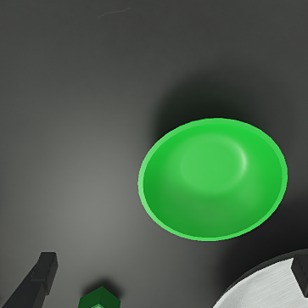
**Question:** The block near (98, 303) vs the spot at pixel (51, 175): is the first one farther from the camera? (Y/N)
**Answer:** Y.

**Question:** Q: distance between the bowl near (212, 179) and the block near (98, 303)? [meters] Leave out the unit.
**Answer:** 0.143

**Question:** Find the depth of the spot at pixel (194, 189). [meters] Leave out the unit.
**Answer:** 0.236

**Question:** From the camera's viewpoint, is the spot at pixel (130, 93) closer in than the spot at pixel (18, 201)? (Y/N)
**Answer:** Y.

